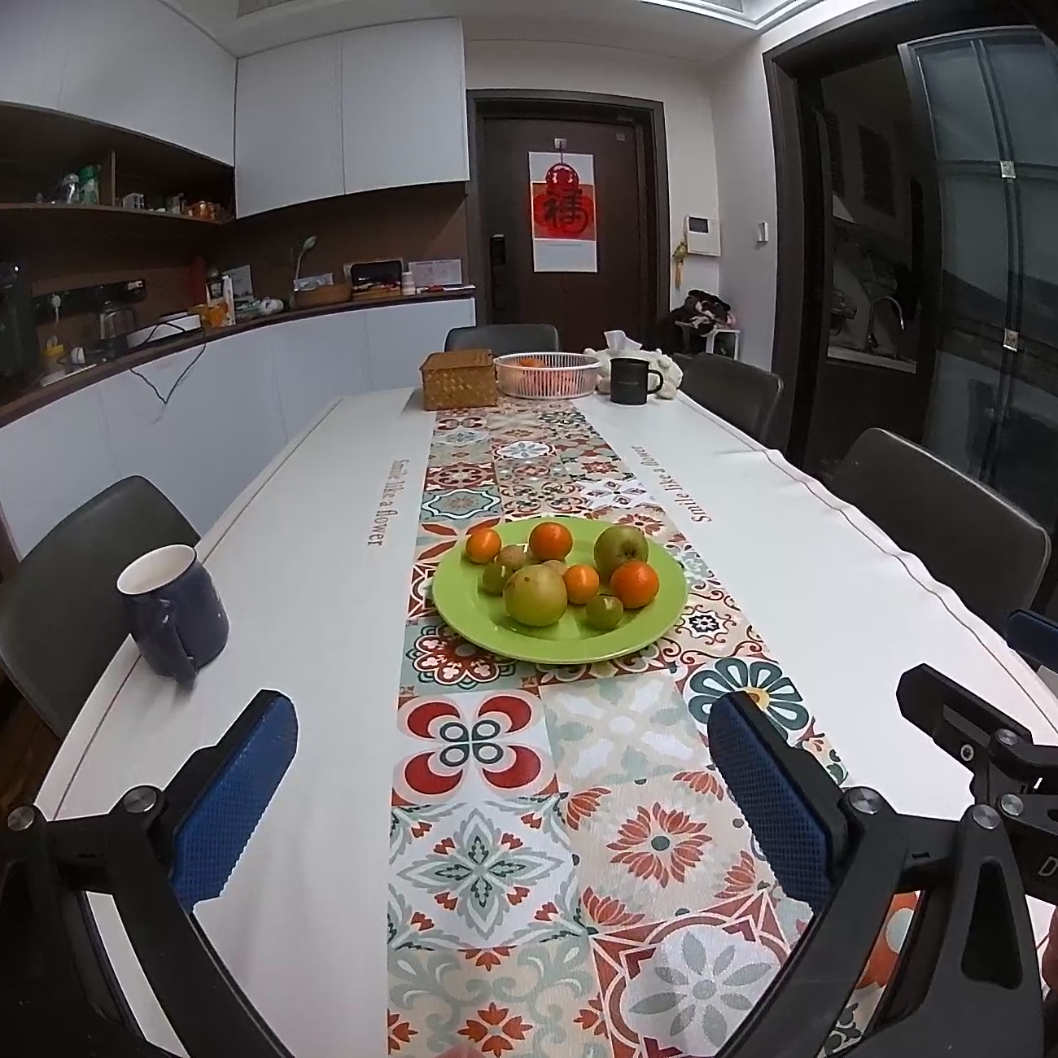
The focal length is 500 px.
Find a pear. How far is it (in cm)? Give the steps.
Pixel: (535, 595)
Edge pixels: (503, 596), (567, 596)
Size in the image = 567 - 503 = 64 px
Real size ≈ 4.9 cm
Depth = focal length * real size / size in the image = 500 * 4.9 / 64 = 38.3 cm
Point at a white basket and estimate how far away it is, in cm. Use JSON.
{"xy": [547, 375], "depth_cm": 107.1}
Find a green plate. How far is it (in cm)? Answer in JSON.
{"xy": [639, 631], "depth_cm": 36.9}
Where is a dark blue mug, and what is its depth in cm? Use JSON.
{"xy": [172, 611], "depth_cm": 33.1}
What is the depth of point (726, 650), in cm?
36.9
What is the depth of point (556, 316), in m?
2.401
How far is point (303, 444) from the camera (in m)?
0.897
